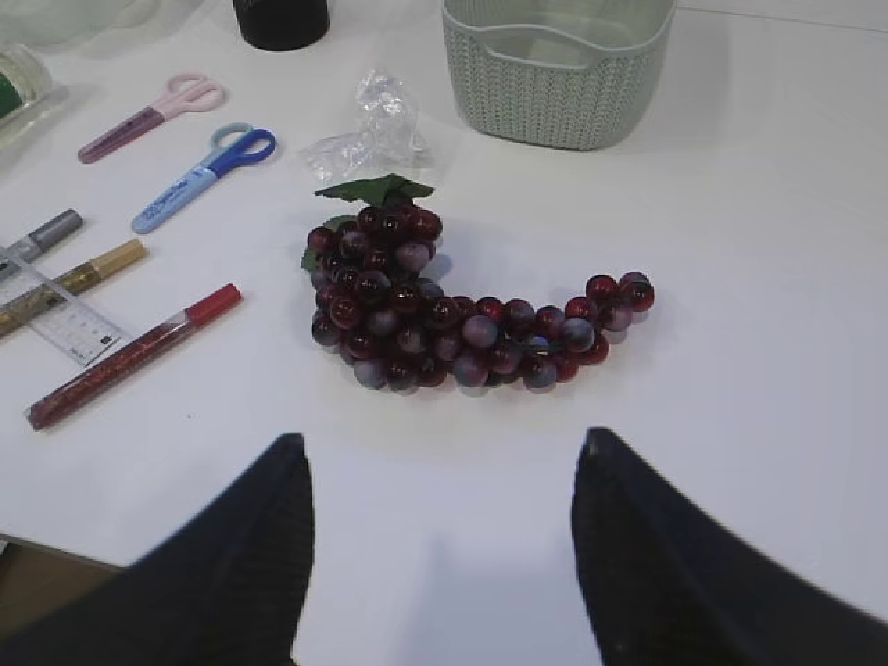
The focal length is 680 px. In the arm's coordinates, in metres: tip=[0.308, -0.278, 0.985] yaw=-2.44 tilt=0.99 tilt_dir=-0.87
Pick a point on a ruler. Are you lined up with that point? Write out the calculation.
Ruler: at (75, 329)
Spot straight below the gripper: (431, 626)
Error right in the picture ≈ -0.210 m
Error up in the picture ≈ 0.167 m
Picture right, in the arm's axes = (cos(yaw), sin(yaw)) = (cos(-2.44), sin(-2.44)) = (-0.764, -0.645)
Picture up, in the arm's axes = (-sin(yaw), cos(yaw)) = (0.645, -0.764)
Move = error right × picture right + error up × picture up = -0.210 × (-0.764, -0.645) + 0.167 × (0.645, -0.764) = (0.268, 0.008) m
Goal = tip + move = (0.308, -0.278) + (0.268, 0.008) = (0.576, -0.270) m
Distance to move = √(0.268² + 0.008²) = 0.268 m
Lined up (within 0.02 m)? 0.268 ≥ 0.02, so no
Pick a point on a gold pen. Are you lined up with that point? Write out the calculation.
Gold pen: at (81, 278)
Spot straight below the gripper: (431, 626)
Error right in the picture ≈ -0.215 m
Error up in the picture ≈ 0.203 m
Picture right, in the arm's axes = (cos(yaw), sin(yaw)) = (cos(-2.44), sin(-2.44)) = (-0.764, -0.645)
Picture up, in the arm's axes = (-sin(yaw), cos(yaw)) = (0.645, -0.764)
Move = error right × picture right + error up × picture up = -0.215 × (-0.764, -0.645) + 0.203 × (0.645, -0.764) = (0.295, -0.016) m
Goal = tip + move = (0.308, -0.278) + (0.295, -0.016) = (0.603, -0.294) m
Distance to move = √(0.295² + (-0.016)²) = 0.295 m
Lined up (within 0.02 m)? 0.295 ≥ 0.02, so no
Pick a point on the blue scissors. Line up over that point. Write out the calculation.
Blue scissors: at (226, 158)
Spot straight below the gripper: (431, 626)
Error right in the picture ≈ -0.146 m
Error up in the picture ≈ 0.315 m
Picture right, in the arm's axes = (cos(yaw), sin(yaw)) = (cos(-2.44), sin(-2.44)) = (-0.764, -0.645)
Picture up, in the arm's axes = (-sin(yaw), cos(yaw)) = (0.645, -0.764)
Move = error right × picture right + error up × picture up = -0.146 × (-0.764, -0.645) + 0.315 × (0.645, -0.764) = (0.315, -0.146) m
Goal = tip + move = (0.308, -0.278) + (0.315, -0.146) = (0.623, -0.424) m
Distance to move = √(0.315² + (-0.146)²) = 0.347 m
Lined up already (within 0.02 m)? 0.347 ≥ 0.02, so no
